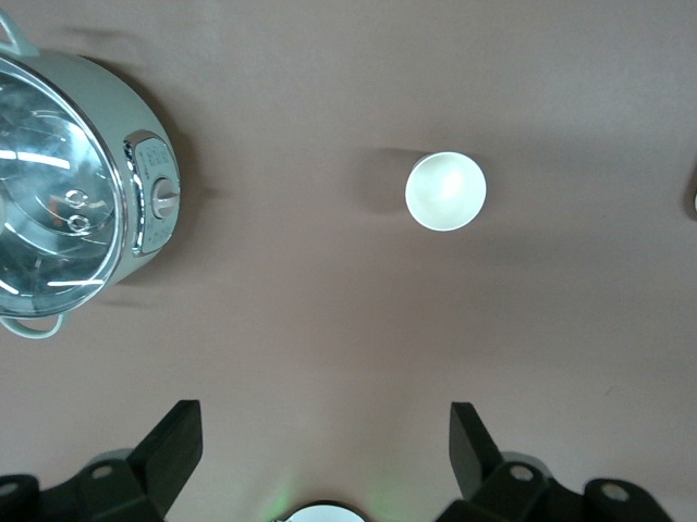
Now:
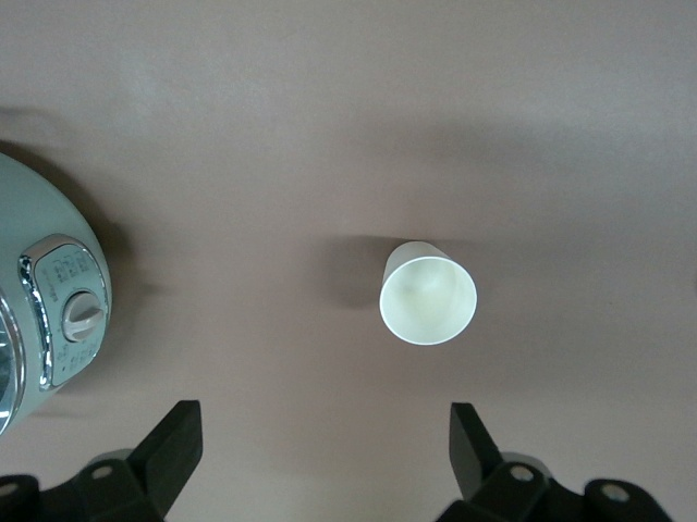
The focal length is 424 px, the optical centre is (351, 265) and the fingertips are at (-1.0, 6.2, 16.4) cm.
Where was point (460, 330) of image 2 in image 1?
[469, 219]
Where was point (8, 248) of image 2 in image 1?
[115, 132]
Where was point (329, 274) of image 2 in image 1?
[362, 181]
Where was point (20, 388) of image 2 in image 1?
[121, 247]
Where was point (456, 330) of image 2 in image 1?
[467, 219]
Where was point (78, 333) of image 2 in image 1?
[162, 209]
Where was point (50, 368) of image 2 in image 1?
[142, 235]
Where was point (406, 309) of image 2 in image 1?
[426, 207]
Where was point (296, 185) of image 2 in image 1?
[337, 103]
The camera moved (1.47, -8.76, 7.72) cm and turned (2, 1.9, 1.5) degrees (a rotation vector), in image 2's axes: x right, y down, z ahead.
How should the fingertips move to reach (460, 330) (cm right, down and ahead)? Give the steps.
Same point in image 1: (469, 219)
Lens distortion: small
Corrected for the turn = (469, 219) rotated by (-2, -1.9, -1.5) degrees = (453, 231)
Parallax in y = 231 - 330 = -99 px
Pixels from centre = 231 - 265 = -34 px
Depth = (focal length * move down - pixels from centre * move ahead) / parallax = (424 * (-8.76) - (-34) * 7.72) / (-99) = (-3714.24 - (-262.48)) / (-99) = -3451.76 / (-99) = 34.9 cm
Right of the camera = (x - centre x) * depth / focal length = (460 - 351) * 34.9 / 424 = 9.0 cm
Down from the camera = (y - centre y) * depth / focal length = (330 - 265) * 34.9 / 424 = 5.4 cm
Offset = (right, down, depth) - fingertips = (9.0, 5.4, 34.9) - (-1.0, 6.2, 16.4) = (10.0, -0.8, 18.5) cm
Would the fingertips close on that exact spot? no
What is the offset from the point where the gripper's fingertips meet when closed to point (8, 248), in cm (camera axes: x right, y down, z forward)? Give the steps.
Same point in image 1: (115, 132)
Lens distortion: small
Corrected for the turn = (115, 132) rotated by (-2, -1.9, -1.5) degrees = (95, 152)
Parallax in y = 152 - 248 = -96 px
Pixels from centre = 152 - 265 = -113 px
Depth = (focal length * move down - pixels from centre * move ahead) / parallax = (424 * (-8.76) - (-113) * 7.72) / (-96) = (-3714.24 - (-872.36)) / (-96) = -2841.88 / (-96) = 29.6 cm
Right of the camera: about -24.3 cm
Down from the camera: about -1.2 cm
Offset = (right, down, depth) - fingertips = (-24.3, -1.2, 29.6) - (-1.0, 6.2, 16.4) = (-23.3, -7.4, 13.2) cm
Would the fingertips close on that exact spot? no
